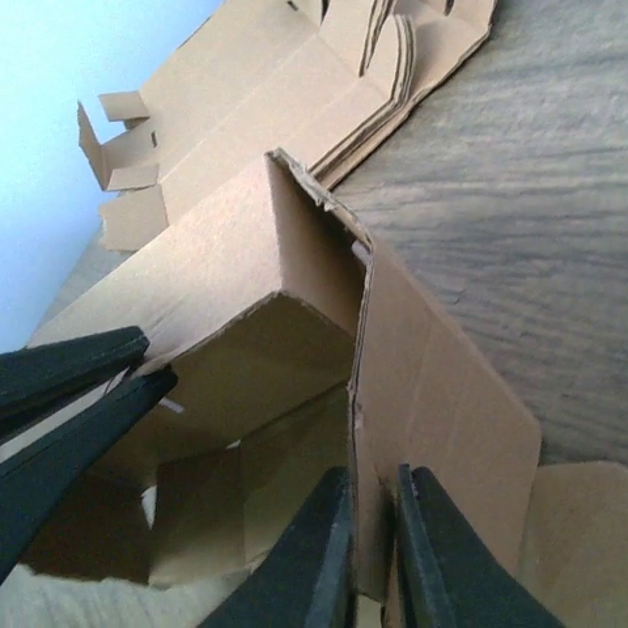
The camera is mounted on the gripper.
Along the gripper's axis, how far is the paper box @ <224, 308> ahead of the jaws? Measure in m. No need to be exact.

0.03

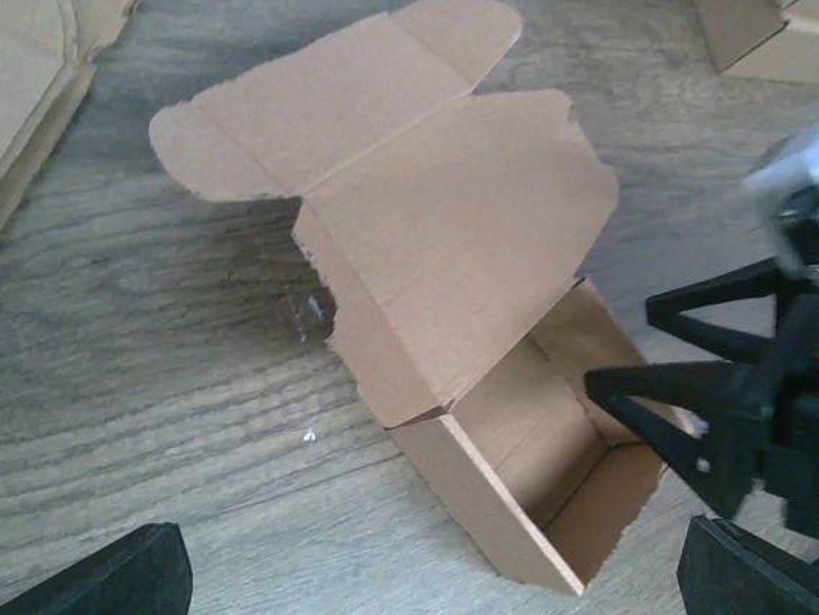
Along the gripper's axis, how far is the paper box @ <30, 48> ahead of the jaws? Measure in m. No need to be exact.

0.19

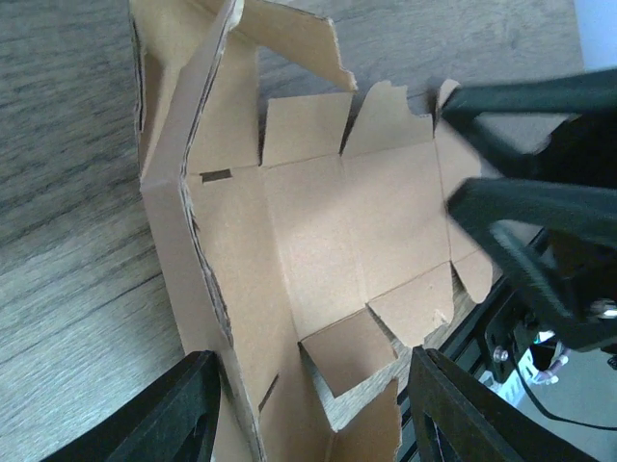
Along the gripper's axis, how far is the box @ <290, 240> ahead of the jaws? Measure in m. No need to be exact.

0.13

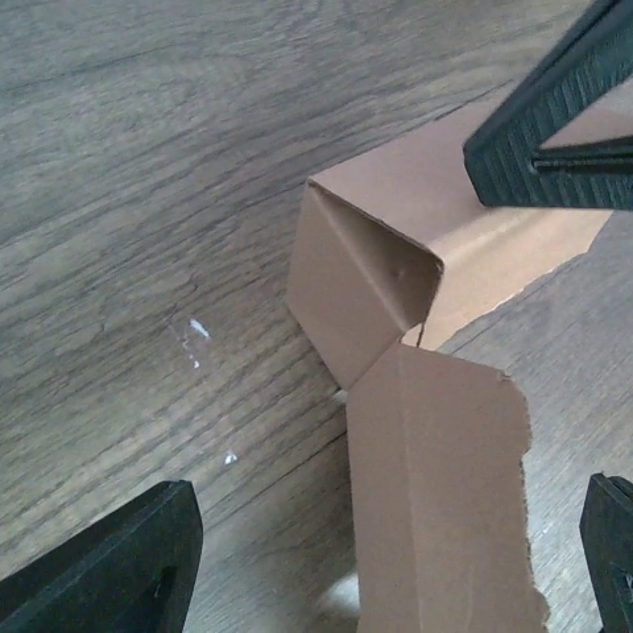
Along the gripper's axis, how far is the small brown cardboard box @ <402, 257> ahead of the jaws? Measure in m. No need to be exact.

0.09

